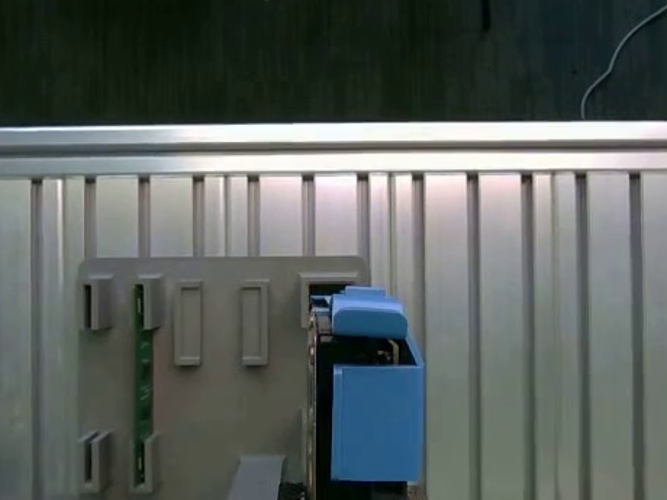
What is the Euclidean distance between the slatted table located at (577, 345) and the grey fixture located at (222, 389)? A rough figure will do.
10 inches.

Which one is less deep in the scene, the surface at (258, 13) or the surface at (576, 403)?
The surface at (576, 403).

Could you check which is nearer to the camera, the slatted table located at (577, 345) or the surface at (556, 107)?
The slatted table located at (577, 345).

